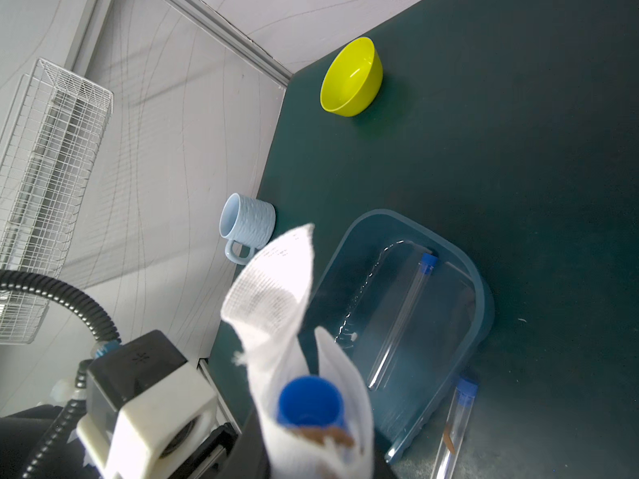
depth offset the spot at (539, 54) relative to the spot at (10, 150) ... -0.122m
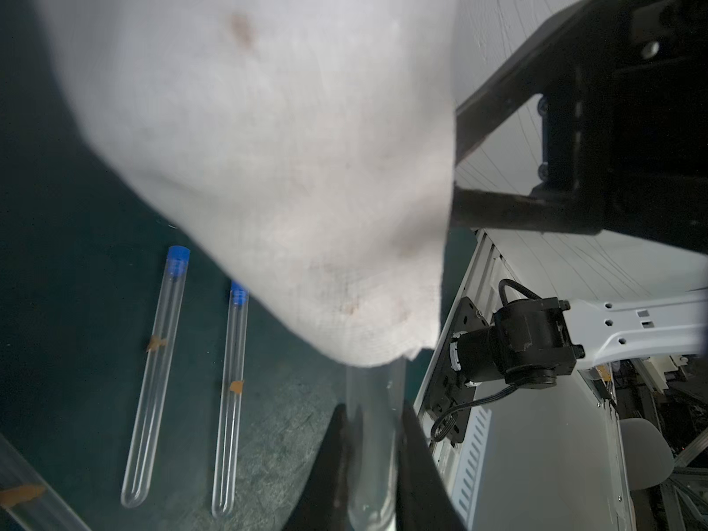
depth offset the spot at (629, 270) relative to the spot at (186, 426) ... 0.311m
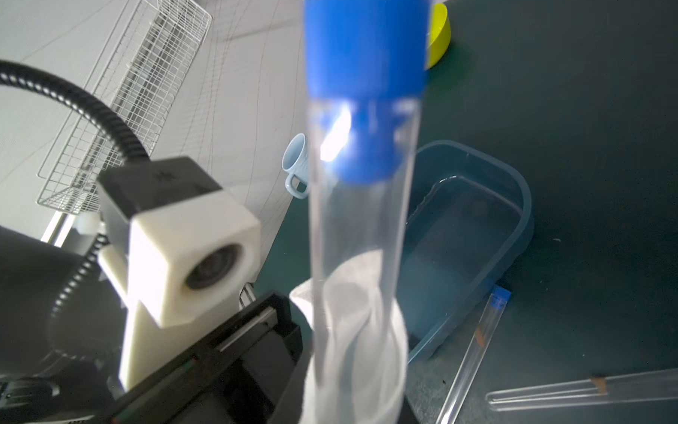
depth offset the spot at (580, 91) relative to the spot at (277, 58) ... -0.346m
